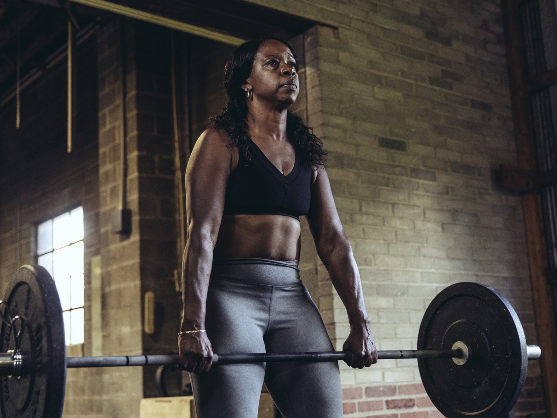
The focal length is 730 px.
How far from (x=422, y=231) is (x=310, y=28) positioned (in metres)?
1.47

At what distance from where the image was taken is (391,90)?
476cm

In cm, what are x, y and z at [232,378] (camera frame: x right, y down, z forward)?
(-12, 45, 194)

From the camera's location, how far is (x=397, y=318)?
4.40 m

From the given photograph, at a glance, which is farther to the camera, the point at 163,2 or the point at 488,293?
the point at 163,2

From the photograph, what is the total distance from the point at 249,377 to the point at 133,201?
4.20m

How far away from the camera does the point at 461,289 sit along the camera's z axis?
8.49 feet

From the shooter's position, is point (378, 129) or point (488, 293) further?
point (378, 129)

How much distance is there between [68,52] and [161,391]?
10.3ft

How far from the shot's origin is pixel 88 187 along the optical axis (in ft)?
23.2

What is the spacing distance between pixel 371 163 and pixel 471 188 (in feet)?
3.13

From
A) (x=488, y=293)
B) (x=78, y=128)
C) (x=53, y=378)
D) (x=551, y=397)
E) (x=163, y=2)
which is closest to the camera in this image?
(x=53, y=378)

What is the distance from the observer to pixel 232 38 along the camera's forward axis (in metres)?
4.47

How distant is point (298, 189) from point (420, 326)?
2.86 ft

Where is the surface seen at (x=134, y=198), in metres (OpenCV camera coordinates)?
(-1.17, -0.09, 5.97)

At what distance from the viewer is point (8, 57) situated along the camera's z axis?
8269 millimetres

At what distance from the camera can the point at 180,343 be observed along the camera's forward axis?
186 cm

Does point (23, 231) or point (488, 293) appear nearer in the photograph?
point (488, 293)

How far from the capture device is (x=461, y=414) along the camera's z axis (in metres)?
2.50

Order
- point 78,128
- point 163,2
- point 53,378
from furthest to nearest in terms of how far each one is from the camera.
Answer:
point 78,128 → point 163,2 → point 53,378

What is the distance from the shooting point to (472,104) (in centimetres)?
525

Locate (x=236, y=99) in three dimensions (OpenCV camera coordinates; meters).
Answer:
(-0.13, -0.34, 2.26)

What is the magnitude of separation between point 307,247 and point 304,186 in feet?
6.95
